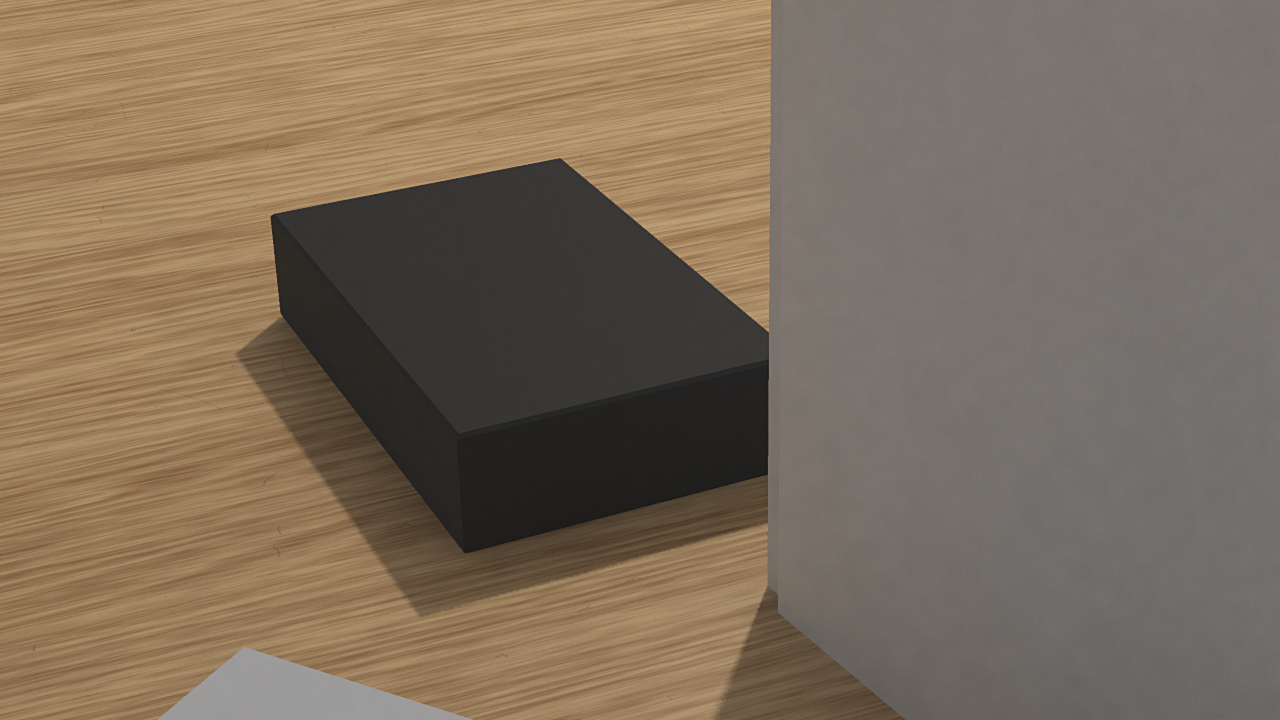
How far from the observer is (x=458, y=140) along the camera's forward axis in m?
0.64

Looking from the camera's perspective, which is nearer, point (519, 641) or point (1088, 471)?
point (1088, 471)

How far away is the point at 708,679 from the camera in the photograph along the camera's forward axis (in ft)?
1.33

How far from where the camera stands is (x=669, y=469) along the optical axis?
0.46m

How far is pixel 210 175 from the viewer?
0.62 meters

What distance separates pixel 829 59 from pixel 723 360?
0.11 meters

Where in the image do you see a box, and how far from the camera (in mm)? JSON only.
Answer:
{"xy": [525, 349], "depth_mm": 465}

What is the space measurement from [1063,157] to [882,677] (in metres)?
0.12

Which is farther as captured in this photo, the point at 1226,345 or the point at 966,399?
the point at 966,399

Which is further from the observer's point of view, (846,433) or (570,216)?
(570,216)

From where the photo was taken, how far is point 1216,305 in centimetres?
29.8

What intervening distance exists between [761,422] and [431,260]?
0.09m

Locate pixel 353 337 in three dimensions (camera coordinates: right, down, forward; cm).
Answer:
(-6.2, -0.5, 48.6)

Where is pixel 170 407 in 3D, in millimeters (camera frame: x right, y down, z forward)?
(-105, 11, 503)

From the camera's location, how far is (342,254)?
0.51 meters

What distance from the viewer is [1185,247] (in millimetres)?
301

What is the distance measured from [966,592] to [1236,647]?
6.3 centimetres

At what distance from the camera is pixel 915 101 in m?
0.35
